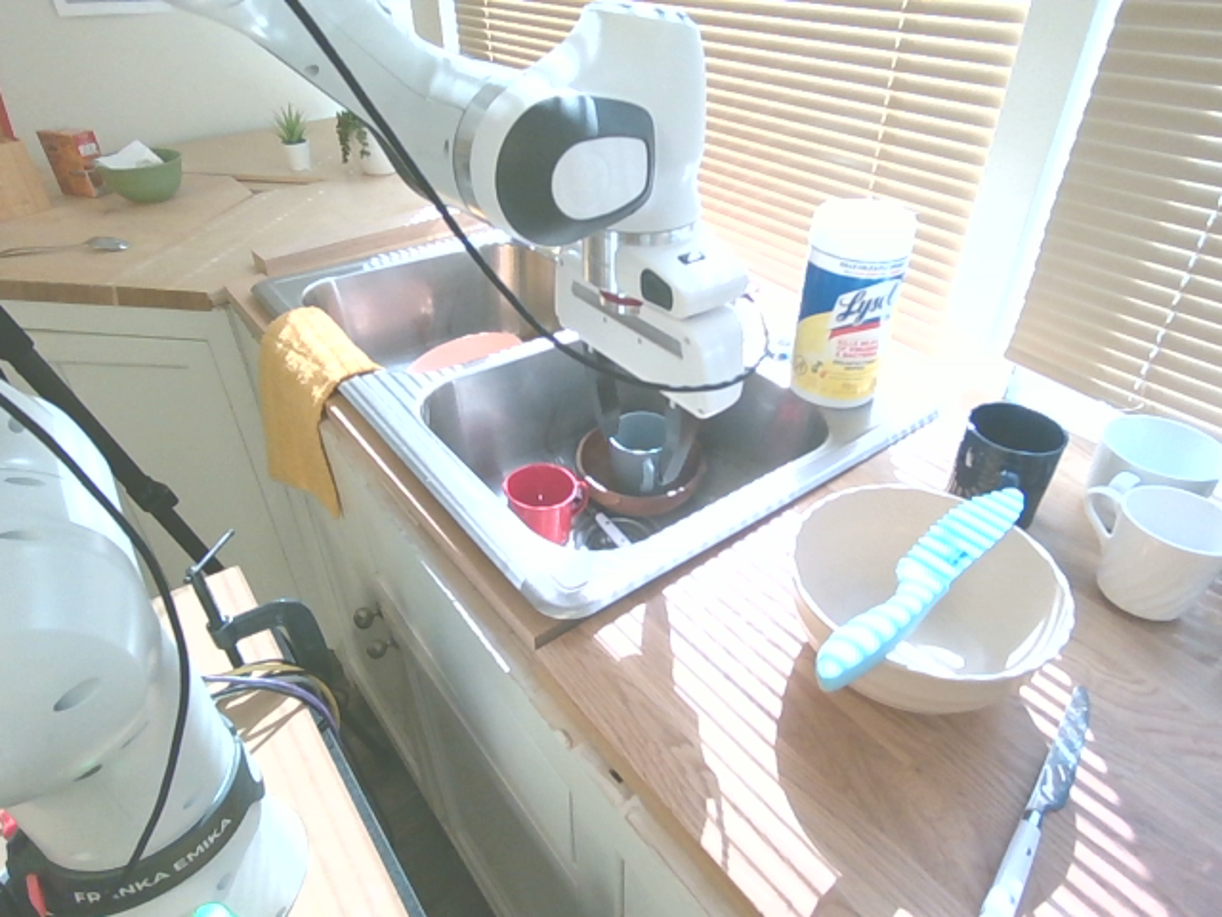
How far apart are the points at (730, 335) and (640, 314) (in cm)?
7.9
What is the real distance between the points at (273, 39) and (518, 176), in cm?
14.5
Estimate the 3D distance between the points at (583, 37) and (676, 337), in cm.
19.8
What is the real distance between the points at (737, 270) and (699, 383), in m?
0.080
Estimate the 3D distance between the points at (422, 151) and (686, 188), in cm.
17.2
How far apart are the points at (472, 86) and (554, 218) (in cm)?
9.5
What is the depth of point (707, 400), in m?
0.531
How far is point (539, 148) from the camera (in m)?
0.409
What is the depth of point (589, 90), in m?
0.423
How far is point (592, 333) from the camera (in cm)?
62.4
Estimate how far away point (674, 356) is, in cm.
54.3
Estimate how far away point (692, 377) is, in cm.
53.5
